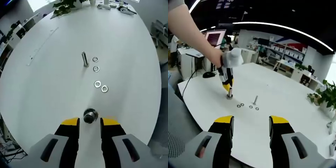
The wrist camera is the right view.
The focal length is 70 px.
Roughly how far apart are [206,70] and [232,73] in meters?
2.059

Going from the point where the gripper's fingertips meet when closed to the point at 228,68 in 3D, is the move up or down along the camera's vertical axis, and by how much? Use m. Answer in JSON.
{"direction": "up", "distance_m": 0.127}

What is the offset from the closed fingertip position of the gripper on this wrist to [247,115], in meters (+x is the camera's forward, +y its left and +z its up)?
(0.205, 0.028, -0.096)

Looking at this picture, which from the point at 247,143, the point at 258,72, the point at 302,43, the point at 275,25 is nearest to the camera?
the point at 247,143

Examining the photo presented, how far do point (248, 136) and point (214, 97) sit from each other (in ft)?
0.888

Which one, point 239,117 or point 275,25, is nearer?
point 239,117

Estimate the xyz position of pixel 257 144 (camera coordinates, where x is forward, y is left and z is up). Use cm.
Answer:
(21.1, -2.3, -23.2)

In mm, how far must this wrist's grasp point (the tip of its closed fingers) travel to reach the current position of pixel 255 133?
199

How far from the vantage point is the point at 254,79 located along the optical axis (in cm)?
69.7

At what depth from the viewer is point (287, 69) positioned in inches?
172.06

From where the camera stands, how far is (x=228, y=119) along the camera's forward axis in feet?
0.292

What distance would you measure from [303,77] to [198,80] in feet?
13.106

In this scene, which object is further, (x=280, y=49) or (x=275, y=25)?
(x=280, y=49)

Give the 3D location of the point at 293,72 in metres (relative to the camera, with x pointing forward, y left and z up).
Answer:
(2.562, -1.650, 0.457)

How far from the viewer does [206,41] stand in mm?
200

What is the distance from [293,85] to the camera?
0.826 metres

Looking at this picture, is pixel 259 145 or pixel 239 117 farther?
pixel 239 117

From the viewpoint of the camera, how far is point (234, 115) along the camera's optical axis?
313 mm

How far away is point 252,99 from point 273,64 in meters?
4.936

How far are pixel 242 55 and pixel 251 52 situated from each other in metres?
0.437

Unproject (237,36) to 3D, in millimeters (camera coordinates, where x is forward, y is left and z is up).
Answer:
(5626, 1246, 4347)

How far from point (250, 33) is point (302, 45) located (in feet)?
13.973

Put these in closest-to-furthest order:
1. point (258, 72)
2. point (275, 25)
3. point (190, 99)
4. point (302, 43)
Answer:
1. point (190, 99)
2. point (258, 72)
3. point (275, 25)
4. point (302, 43)

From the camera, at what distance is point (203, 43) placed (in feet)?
0.627

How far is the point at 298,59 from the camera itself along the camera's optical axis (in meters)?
4.089

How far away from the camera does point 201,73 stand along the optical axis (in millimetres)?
1872

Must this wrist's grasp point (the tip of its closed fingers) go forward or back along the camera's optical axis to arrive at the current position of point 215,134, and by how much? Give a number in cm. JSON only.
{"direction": "back", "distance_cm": 7.2}
